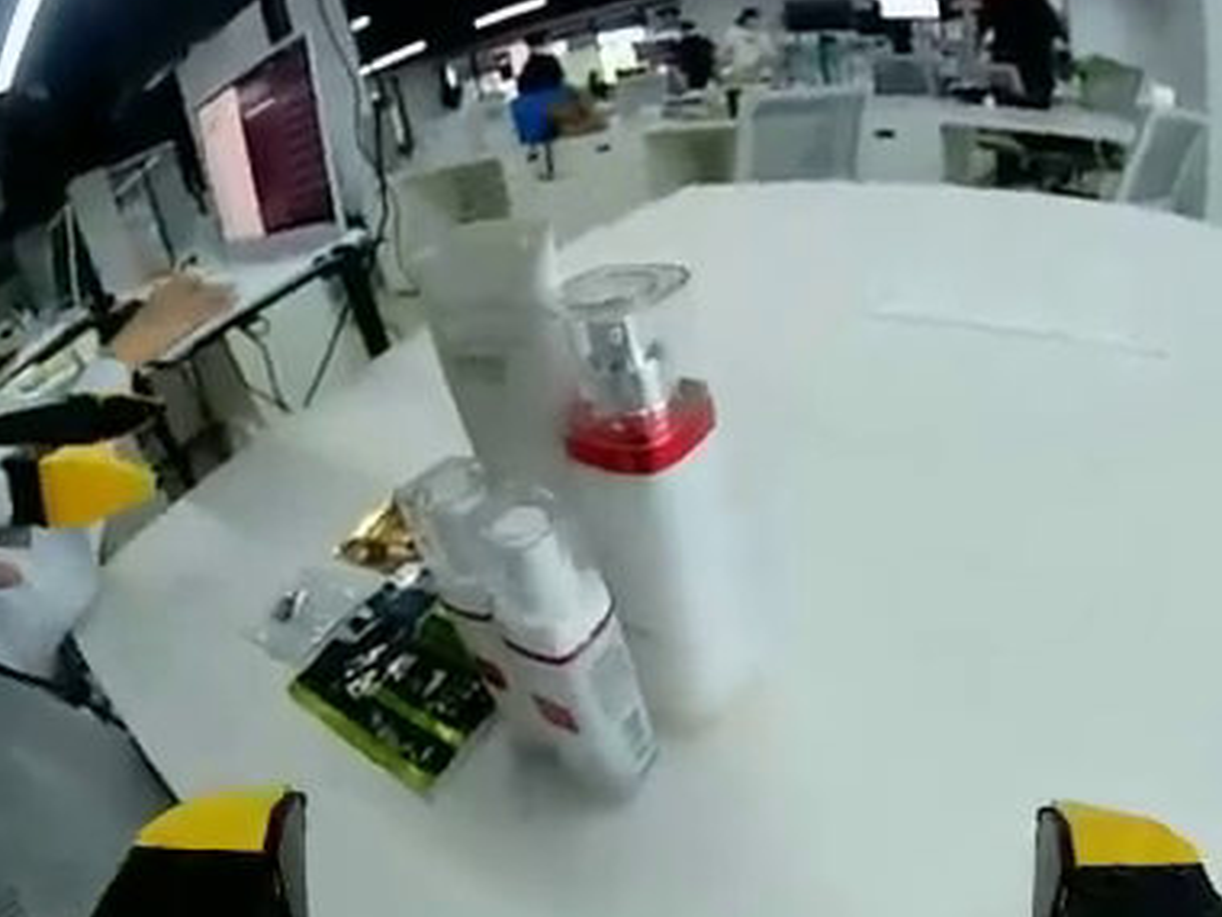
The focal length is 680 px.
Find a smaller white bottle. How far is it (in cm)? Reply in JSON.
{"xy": [564, 641], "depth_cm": 18.2}
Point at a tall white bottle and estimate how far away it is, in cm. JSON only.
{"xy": [651, 493], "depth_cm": 18.7}
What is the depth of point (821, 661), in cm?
26.5
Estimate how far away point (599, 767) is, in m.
0.215
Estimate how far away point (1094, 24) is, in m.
3.259
